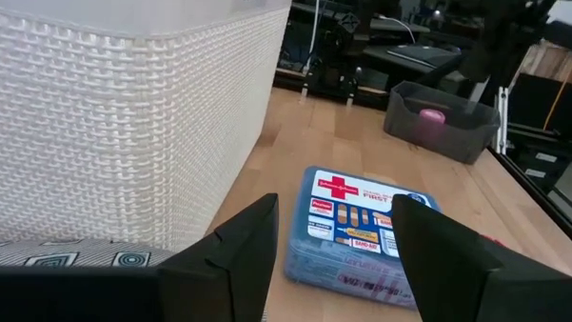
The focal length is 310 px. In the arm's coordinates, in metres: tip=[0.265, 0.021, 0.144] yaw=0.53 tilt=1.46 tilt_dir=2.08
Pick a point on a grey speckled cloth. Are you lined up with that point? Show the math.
Grey speckled cloth: pixel (64, 258)
Where the gripper would land if lowered vertically: below the image
Gap right in the image ≈ -0.116 m
Gap up in the image ≈ 0.019 m
Image right, in the arm's axes = (cos(yaw), sin(yaw)) = (cos(0.53), sin(0.53)) = (0.863, 0.506)
Image up, in the arm's axes = (-sin(yaw), cos(yaw)) = (-0.506, 0.863)
Move = gap right × image right + gap up × image up = -0.116 × (0.863, 0.506) + 0.019 × (-0.506, 0.863) = (-0.110, -0.042) m
Goal = tip + move = (0.265, 0.021) + (-0.110, -0.042) = (0.155, -0.021) m
Length of the move = √((-0.110)² + (-0.042)²) = 0.118 m
Lined up (within 0.02 m)? 0.118 ≥ 0.02, so no
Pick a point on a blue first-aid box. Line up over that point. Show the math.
Blue first-aid box: pixel (364, 228)
Where the gripper would land if lowered vertically: below the image
Gap right in the image ≈ 0.068 m
Gap up in the image ≈ 0.140 m
Image right, in the arm's axes = (cos(yaw), sin(yaw)) = (cos(0.53), sin(0.53)) = (0.863, 0.506)
Image up, in the arm's axes = (-sin(yaw), cos(yaw)) = (-0.506, 0.863)
Move = gap right × image right + gap up × image up = 0.068 × (0.863, 0.506) + 0.140 × (-0.506, 0.863) = (-0.012, 0.155) m
Goal = tip + move = (0.265, 0.021) + (-0.012, 0.155) = (0.253, 0.176) m
Length of the move = √((-0.012)² + 0.155²) = 0.155 m
Lined up before the move (within 0.02 m)? 0.155 ≥ 0.02, so no
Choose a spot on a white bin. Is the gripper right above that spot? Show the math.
White bin: pixel (122, 104)
Where the gripper would land if lowered vertically: below the image
Gap right in the image ≈ -0.091 m
Gap up in the image ≈ 0.037 m
Image right, in the arm's axes = (cos(yaw), sin(yaw)) = (cos(0.53), sin(0.53)) = (0.863, 0.506)
Image up, in the arm's axes = (-sin(yaw), cos(yaw)) = (-0.506, 0.863)
Move = gap right × image right + gap up × image up = -0.091 × (0.863, 0.506) + 0.037 × (-0.506, 0.863) = (-0.097, -0.014) m
Goal = tip + move = (0.265, 0.021) + (-0.097, -0.014) = (0.168, 0.007) m
Length of the move = √((-0.097)² + (-0.014)²) = 0.098 m
Lined up (within 0.02 m)? 0.098 ≥ 0.02, so no
